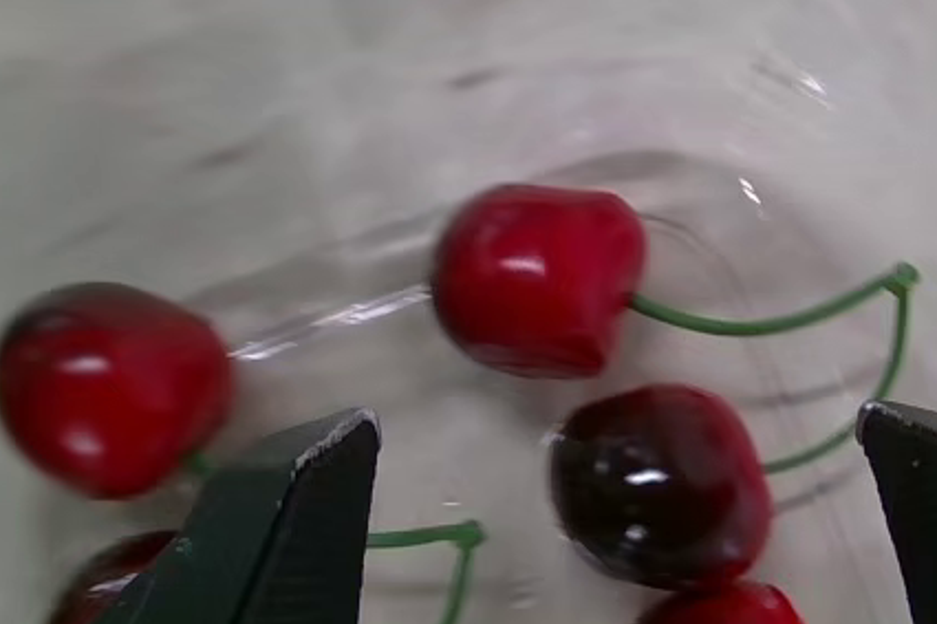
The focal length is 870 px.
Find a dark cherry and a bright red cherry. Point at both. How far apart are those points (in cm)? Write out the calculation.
Dark cherry: pixel (662, 483), depth ≈ 11.6 cm
Bright red cherry: pixel (539, 281), depth ≈ 12.3 cm
Gap across the image ≈ 3.2 cm
Depth gap = 12.3 - 11.6 = 0.7 cm
Distance = sqrt(gap across the image^2 + depth gap^2) = sqrt(3.2^2 + 0.7^2) = 3.3 cm
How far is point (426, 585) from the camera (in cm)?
13.4
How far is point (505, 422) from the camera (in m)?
0.139
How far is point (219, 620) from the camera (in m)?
0.061
